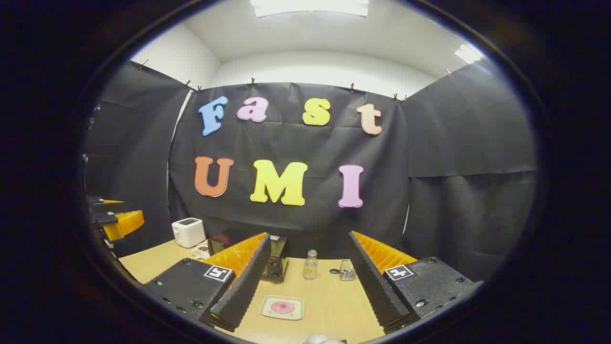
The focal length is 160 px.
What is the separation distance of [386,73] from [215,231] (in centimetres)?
228.4

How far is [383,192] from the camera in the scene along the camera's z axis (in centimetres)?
93.6

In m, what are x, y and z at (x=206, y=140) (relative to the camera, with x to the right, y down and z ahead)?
(-0.741, -0.298, 0.934)

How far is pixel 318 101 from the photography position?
104.7 centimetres

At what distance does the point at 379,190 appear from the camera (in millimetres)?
939

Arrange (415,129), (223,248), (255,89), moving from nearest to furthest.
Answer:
(223,248) → (415,129) → (255,89)

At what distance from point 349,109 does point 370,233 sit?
103.4 cm

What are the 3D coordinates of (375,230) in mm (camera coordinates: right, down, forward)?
(465, 421, 901)

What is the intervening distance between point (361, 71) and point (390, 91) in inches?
14.61

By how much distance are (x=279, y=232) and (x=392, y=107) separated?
1.394 m

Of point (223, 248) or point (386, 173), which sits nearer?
point (223, 248)

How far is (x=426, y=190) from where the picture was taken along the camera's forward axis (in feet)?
2.405

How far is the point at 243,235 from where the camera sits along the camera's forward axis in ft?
2.185

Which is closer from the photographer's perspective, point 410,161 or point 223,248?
point 223,248

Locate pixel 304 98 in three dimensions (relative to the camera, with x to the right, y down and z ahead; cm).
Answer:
(-1.8, -67.4, 104.8)

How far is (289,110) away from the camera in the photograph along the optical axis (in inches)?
40.43

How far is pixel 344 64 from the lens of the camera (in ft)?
3.783

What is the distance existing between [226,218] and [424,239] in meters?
1.292

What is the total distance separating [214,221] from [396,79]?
7.357ft

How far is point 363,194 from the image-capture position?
3.078 feet

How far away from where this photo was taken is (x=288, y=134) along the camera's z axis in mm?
1003

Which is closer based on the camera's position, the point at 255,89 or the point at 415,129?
the point at 415,129

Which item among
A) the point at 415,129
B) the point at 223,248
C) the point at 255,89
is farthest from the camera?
the point at 255,89
